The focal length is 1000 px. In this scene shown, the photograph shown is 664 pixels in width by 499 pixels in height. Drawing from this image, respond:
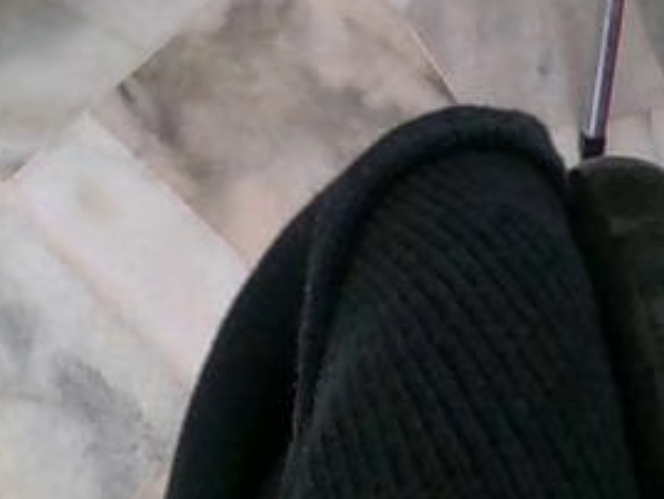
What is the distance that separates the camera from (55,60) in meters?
1.081

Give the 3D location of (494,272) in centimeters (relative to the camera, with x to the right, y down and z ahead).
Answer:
(1.1, 0.1, 6.6)

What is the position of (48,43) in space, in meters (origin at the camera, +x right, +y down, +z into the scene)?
(-0.308, -0.226, 1.094)

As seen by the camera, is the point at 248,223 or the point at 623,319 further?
the point at 248,223

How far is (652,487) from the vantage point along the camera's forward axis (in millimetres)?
60

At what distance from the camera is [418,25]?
1.124 m

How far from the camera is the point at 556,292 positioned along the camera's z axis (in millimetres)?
66

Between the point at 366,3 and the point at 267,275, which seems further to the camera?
the point at 366,3

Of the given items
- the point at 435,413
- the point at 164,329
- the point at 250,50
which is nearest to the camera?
the point at 435,413

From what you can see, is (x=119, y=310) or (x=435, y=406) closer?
(x=435, y=406)

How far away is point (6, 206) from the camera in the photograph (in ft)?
3.219

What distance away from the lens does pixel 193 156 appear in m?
1.016

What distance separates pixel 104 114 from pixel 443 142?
1.004m

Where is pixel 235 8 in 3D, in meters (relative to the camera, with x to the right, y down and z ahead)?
(-0.109, -0.275, 1.129)

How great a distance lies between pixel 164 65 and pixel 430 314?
1.053 meters

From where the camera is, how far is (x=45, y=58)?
108.0 centimetres

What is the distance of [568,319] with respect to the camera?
0.065m

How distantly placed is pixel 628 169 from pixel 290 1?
1.092 metres

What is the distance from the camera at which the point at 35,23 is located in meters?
1.108

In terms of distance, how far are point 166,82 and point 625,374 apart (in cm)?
103.9

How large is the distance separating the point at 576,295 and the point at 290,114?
0.994 meters

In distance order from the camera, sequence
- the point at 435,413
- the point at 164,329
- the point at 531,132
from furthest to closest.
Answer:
the point at 164,329 > the point at 531,132 > the point at 435,413
